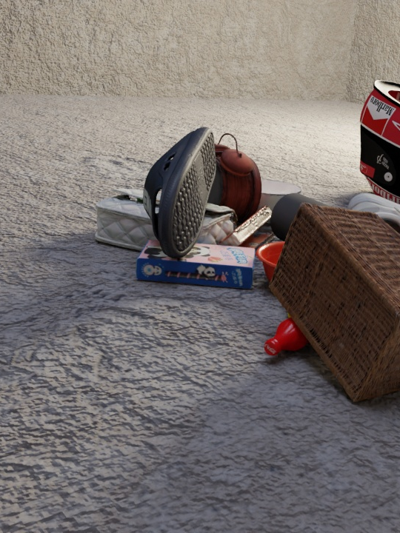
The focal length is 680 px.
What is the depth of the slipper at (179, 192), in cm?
95.1
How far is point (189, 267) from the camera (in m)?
0.916
